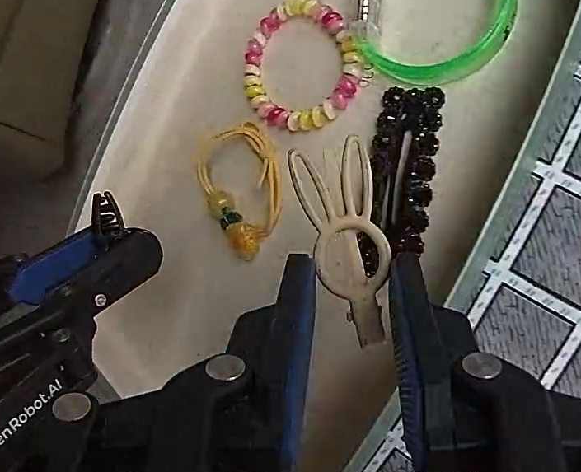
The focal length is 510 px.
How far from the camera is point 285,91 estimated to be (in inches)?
9.51

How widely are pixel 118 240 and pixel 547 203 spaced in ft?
0.56

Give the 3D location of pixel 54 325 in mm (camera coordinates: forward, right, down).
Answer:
(154, -78, 32)

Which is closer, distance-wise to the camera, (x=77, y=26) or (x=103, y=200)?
(x=103, y=200)

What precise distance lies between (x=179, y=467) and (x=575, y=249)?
16.3cm

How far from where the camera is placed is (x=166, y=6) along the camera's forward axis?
0.853 ft

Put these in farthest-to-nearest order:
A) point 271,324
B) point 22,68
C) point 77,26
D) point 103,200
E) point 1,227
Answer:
point 1,227 > point 77,26 > point 22,68 > point 103,200 > point 271,324

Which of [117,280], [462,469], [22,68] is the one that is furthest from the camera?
[22,68]

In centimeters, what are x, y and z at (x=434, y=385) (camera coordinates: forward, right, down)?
(7.7, 2.2, 2.5)

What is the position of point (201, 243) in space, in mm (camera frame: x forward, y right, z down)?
(268, -47, 5)

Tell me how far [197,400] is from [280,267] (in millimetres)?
165

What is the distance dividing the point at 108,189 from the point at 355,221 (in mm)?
207

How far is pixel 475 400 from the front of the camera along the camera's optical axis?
7.2cm

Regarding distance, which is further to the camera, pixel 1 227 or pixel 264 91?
pixel 1 227

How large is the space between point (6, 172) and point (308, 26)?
107.5 centimetres

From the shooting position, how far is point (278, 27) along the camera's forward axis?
0.25m

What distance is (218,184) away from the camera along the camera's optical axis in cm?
26.2

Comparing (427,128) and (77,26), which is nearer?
(427,128)

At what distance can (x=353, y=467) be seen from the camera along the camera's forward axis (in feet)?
0.62

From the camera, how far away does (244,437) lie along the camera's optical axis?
0.232 feet

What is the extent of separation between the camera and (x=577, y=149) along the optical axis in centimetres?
16.9

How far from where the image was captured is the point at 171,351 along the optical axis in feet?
0.91

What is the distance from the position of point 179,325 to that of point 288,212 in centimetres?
9.5
